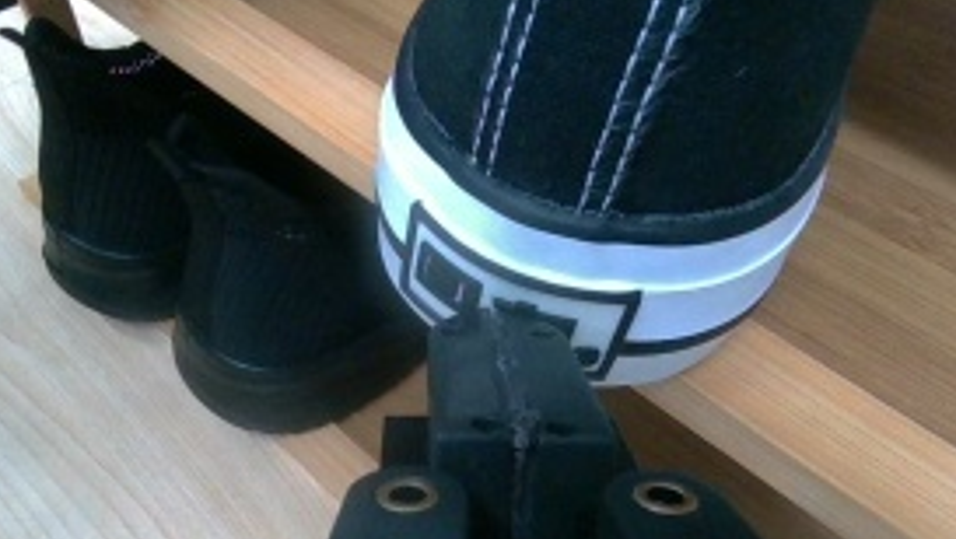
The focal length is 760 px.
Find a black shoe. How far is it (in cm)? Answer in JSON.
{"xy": [611, 106], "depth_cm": 10.9}
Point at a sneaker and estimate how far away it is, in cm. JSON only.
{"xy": [113, 89], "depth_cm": 27.7}
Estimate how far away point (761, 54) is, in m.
0.103
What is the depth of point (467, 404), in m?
0.087
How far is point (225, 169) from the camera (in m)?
0.235
